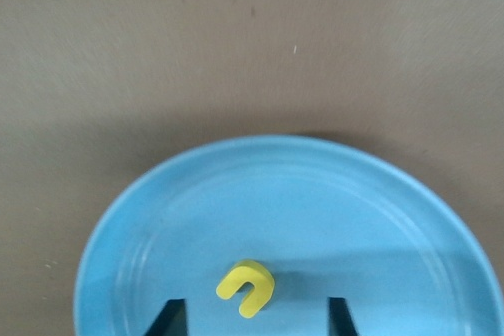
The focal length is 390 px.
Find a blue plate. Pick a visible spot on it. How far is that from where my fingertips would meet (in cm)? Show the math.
Where the fingertips would meet: pixel (257, 317), depth ~ 16.4 cm
Blue plate: pixel (340, 224), depth ~ 17.8 cm
Ahead = object depth - fingertip depth = 17.8 - 16.4 = 1.4 cm
Right of the fingertips ~ 3.7 cm
Down from the fingertips ~ -3.8 cm
Distance = sqrt(ahead**2 + right**2 + down**2) = sqrt(1.4**2 + 3.7**2 + (-3.8)**2) = 5.5 cm
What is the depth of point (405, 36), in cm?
16.1
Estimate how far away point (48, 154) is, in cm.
19.4
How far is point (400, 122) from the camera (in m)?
0.17
